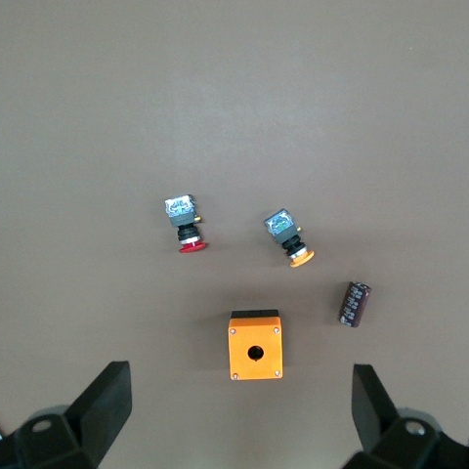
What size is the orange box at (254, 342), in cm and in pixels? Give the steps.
Actual size ≈ 9.3 cm
Opposite edges: (254, 311), (256, 378)
Apparent size = √((256 − 254)² + (378 − 311)²) = 67 px
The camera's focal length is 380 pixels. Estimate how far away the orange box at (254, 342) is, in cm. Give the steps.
Depth = focal length × actual size ÷ apparent size = 380 × 9.3 ÷ 67 = 52.7 cm
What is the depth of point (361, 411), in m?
0.14
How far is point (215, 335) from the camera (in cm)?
57.6
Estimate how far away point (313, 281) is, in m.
0.57
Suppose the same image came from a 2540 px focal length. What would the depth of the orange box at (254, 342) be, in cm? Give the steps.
Depth = focal length × actual size ÷ apparent size = 2540 × 9.3 ÷ 67 = 352.6 cm
